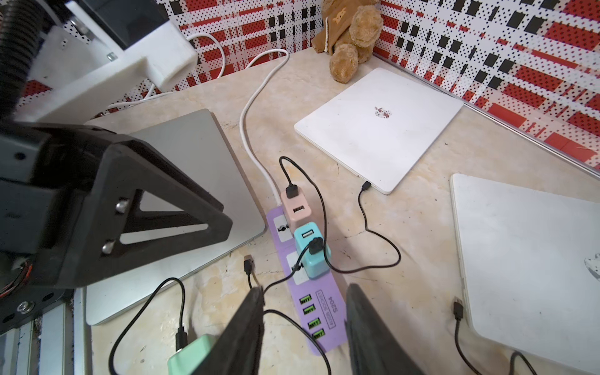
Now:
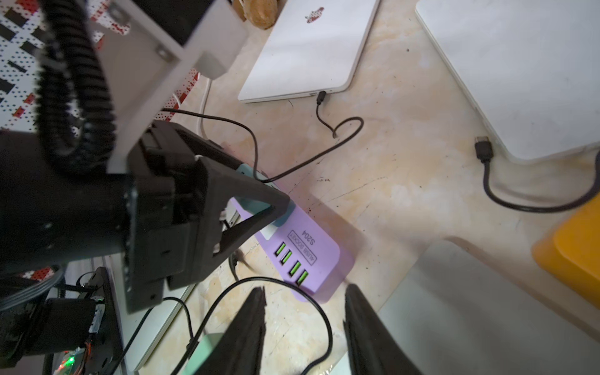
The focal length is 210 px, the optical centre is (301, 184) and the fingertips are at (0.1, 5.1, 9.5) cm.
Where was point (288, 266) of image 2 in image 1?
[309, 318]
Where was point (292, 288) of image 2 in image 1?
[308, 338]
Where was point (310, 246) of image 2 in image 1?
[332, 312]
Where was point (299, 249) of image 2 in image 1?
[322, 310]
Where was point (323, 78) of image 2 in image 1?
[374, 173]
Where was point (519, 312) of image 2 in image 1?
out of view
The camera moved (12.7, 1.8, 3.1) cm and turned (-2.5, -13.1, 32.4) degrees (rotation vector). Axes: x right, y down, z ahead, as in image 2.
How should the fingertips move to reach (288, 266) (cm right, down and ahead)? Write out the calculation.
In image 1: (309, 318)
Lens distortion: small
With the camera's turn undone = (309, 318) rotated by (2.5, 13.1, -32.4) degrees = (428, 276)
Disparity in x = 428 − 288 = 140 px
Pixels from centre = 428 − 301 = 127 px
Depth = (focal length × move right − pixels from centre × move ahead) ÷ disparity = (210 × 12.7 − 127 × 3.1) ÷ 140 = (2667 − 393.7) ÷ 140 = 2273.3 ÷ 140 = 16.2 cm
Right of the camera ≈ -1.1 cm
Down from the camera ≈ 5.9 cm
Offset = (right, down, depth) − fingertips = (-1.1, 5.9, 16.2) − (0.1, 5.1, 9.5) = (-1.2, 0.8, 6.7) cm
Between the fingers? no
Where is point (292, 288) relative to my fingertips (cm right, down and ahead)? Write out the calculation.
In image 1: (308, 338)
Lens distortion: small
With the camera's turn undone = (308, 338) rotated by (2.5, 13.1, -32.4) degrees = (439, 294)
Disparity in x = 439 − 292 = 147 px
Pixels from centre = 439 − 301 = 138 px
Depth = (focal length × move right − pixels from centre × move ahead) ÷ disparity = (210 × 12.7 − 138 × 3.1) ÷ 147 = (2667 − 427.8) ÷ 147 = 2239.2 ÷ 147 = 15.2 cm
Right of the camera ≈ -0.7 cm
Down from the camera ≈ 7.0 cm
Offset = (right, down, depth) − fingertips = (-0.7, 7.0, 15.2) − (0.1, 5.1, 9.5) = (-0.8, 1.9, 5.7) cm
Between the fingers? no
